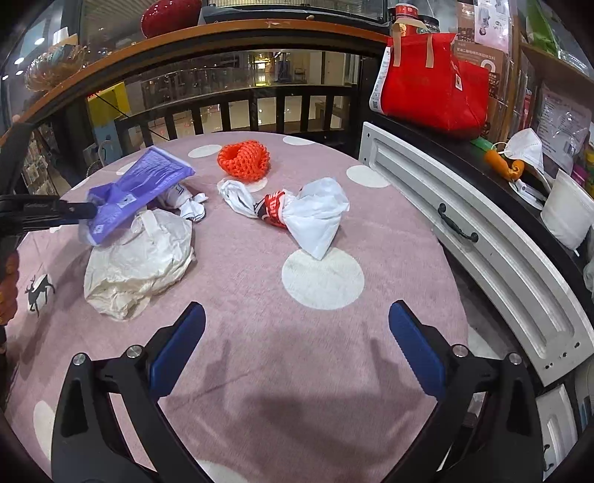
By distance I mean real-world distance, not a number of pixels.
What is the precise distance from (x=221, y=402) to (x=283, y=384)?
1.66 inches

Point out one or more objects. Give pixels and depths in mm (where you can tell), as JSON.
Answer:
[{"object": "dark handle", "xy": [451, 223], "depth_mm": 351}, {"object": "orange foam net", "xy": [243, 160]}, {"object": "dark railing", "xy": [260, 108], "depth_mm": 1001}, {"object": "face mask", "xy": [527, 149]}, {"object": "pack", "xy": [141, 182], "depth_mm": 230}, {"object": "small white scrap", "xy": [189, 208], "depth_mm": 243}]

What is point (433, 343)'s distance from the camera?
7.3cm

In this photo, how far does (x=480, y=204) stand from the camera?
303 millimetres

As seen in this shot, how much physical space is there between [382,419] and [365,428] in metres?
0.012

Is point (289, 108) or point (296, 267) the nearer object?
point (296, 267)

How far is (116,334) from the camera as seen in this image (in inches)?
5.32

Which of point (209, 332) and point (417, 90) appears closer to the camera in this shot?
point (209, 332)

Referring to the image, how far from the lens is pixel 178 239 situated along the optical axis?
0.641 feet

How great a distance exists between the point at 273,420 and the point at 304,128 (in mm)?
1272

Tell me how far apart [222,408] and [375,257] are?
0.178 m

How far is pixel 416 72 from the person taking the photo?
0.372 meters

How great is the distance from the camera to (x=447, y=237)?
1.311 feet

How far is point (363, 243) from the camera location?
0.218 meters

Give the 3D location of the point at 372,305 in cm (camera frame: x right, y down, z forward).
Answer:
(5.8, 5.0, 16.8)

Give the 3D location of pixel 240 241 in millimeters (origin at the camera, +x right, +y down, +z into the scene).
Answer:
(-56, 1, 220)

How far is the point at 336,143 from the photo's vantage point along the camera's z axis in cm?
121.6

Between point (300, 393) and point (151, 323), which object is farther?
point (151, 323)
